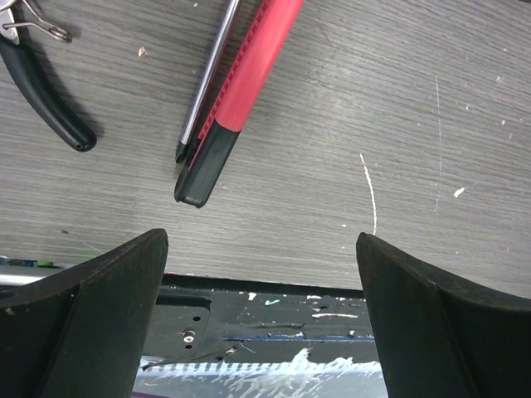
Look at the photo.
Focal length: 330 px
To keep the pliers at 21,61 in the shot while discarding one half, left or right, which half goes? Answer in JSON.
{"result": "right"}

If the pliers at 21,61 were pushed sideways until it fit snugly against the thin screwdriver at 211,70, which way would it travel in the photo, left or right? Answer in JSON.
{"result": "right"}

